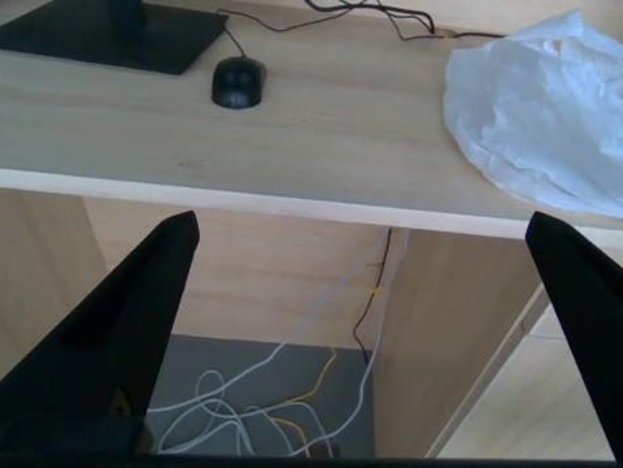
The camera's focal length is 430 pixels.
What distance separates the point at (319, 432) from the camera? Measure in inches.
Close to 44.9 inches.
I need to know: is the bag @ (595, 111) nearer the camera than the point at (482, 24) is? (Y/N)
Y
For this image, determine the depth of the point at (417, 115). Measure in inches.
Its depth is about 18.3 inches.
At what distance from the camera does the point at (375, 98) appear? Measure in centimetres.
Approximately 48.7 centimetres.
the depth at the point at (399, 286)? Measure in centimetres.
That's 99.2 centimetres.
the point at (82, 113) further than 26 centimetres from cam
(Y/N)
Y
